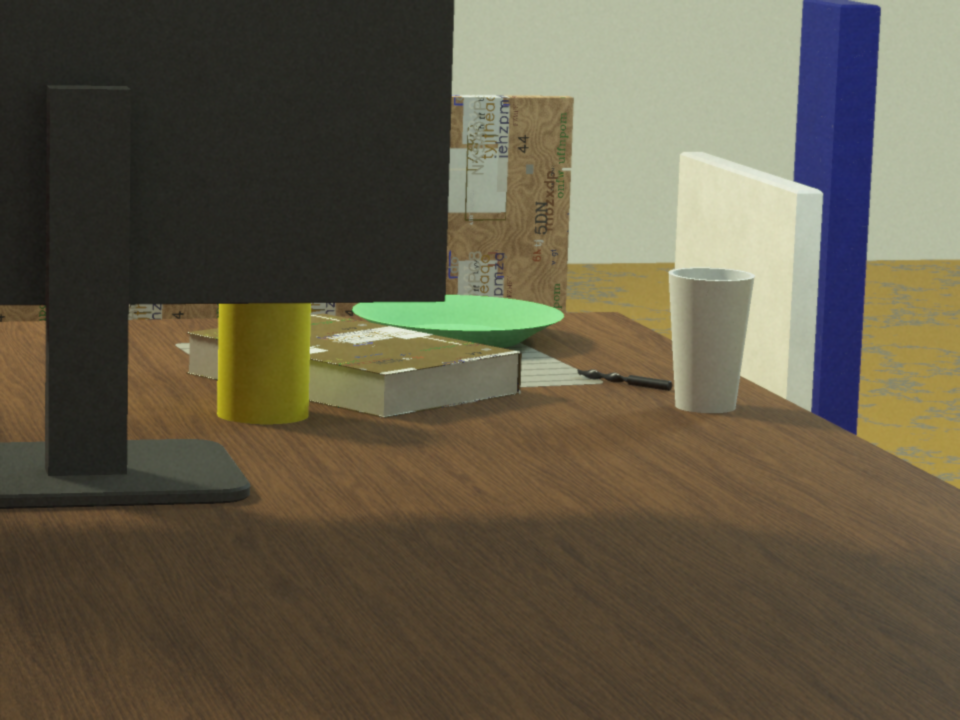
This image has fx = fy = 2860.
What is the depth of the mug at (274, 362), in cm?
223.1
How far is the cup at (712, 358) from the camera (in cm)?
248.3
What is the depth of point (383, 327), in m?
2.482
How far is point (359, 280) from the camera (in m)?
2.049
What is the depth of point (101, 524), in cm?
190.4
